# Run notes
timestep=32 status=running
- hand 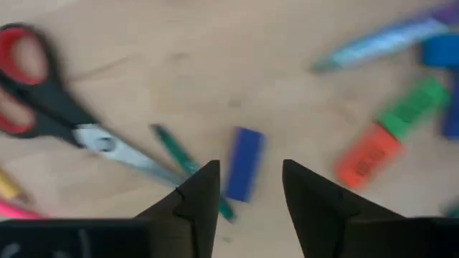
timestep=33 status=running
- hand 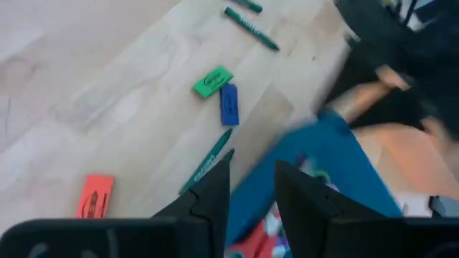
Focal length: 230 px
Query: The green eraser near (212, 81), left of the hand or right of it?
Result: Left.
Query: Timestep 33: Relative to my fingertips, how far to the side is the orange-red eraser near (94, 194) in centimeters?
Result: Left: 12 centimeters.
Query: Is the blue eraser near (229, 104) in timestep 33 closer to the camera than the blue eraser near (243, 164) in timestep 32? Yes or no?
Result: No.
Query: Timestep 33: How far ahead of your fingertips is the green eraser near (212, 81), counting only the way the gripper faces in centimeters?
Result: 16 centimeters.
